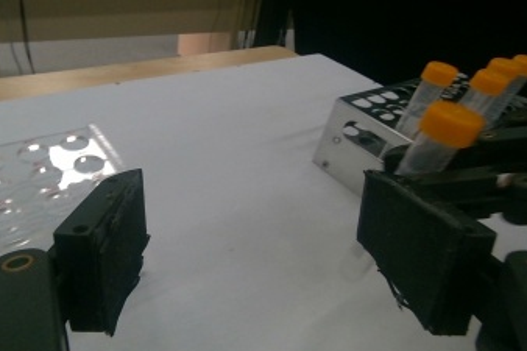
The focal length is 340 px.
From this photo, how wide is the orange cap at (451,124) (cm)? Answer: Roughly 2.1 cm.
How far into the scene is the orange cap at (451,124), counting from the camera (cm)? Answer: Roughly 13.1 cm.
